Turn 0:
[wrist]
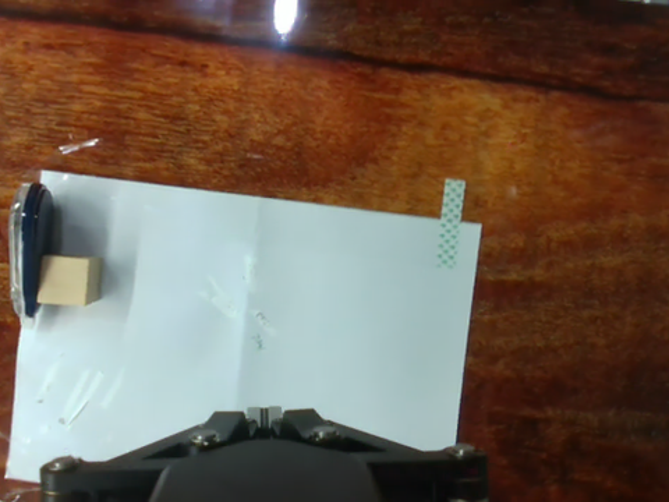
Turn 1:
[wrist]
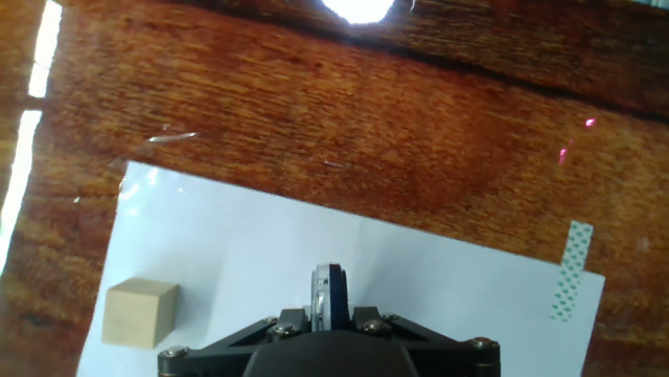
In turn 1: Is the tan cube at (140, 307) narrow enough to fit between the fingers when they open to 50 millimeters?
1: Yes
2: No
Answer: 1
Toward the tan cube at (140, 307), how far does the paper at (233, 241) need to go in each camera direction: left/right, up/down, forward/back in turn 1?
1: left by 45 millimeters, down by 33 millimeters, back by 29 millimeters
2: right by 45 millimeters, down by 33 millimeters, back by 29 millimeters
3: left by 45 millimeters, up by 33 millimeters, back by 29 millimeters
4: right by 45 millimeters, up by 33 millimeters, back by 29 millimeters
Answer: 1
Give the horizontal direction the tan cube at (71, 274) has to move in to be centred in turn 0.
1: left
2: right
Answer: 2
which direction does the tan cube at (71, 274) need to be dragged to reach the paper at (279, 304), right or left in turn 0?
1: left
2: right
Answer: 2
